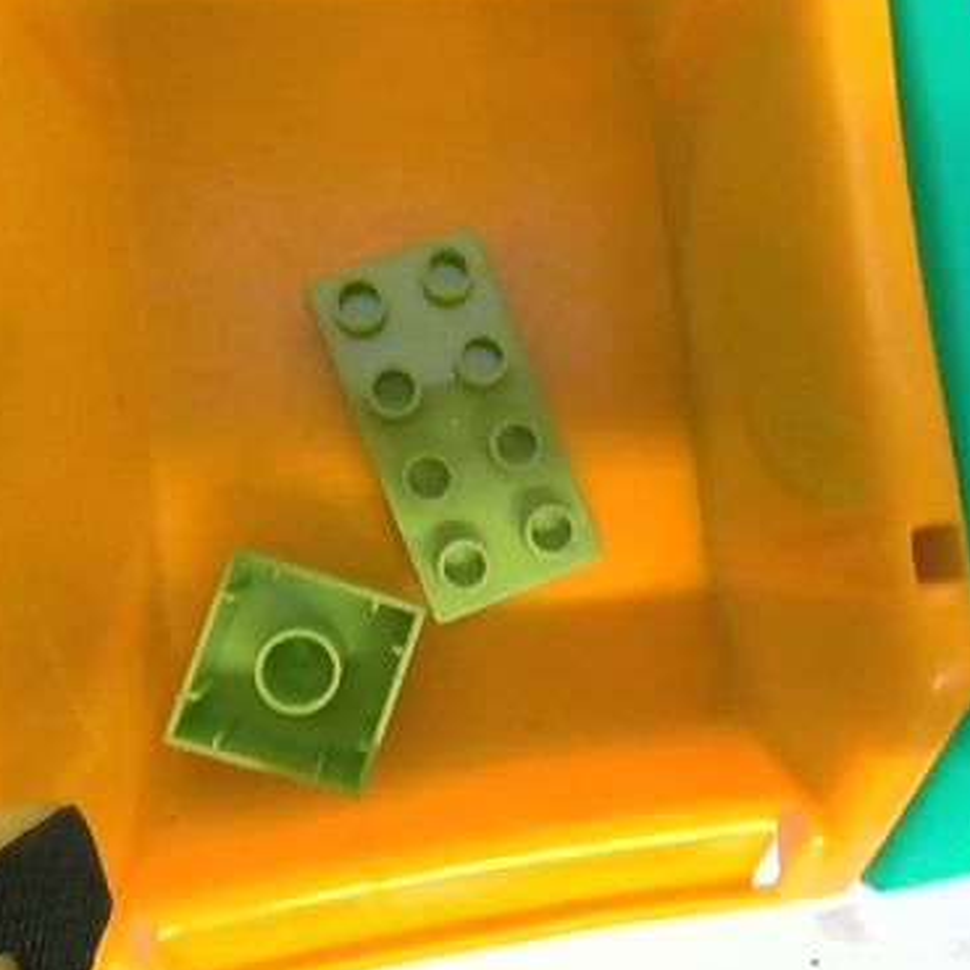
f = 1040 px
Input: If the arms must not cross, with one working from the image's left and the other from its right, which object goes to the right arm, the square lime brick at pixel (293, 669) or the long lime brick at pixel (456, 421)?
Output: the long lime brick
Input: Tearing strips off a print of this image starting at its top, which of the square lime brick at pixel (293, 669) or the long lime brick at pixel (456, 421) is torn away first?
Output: the long lime brick
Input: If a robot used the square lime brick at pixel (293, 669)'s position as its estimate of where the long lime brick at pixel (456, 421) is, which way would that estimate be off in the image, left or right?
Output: left
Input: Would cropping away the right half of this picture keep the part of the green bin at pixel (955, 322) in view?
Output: no
